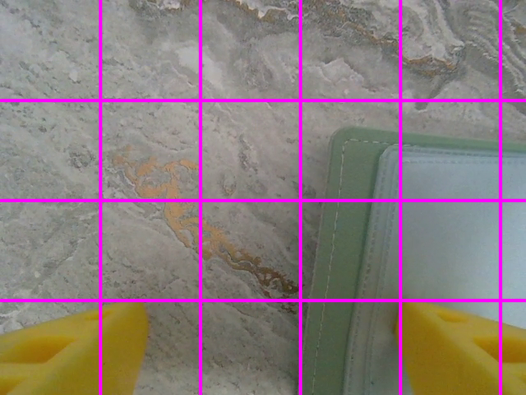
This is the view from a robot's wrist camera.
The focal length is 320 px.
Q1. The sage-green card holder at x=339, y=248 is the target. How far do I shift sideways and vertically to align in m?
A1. 0.018 meters right and 0.021 meters up

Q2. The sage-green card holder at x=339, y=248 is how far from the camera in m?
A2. 0.089 meters

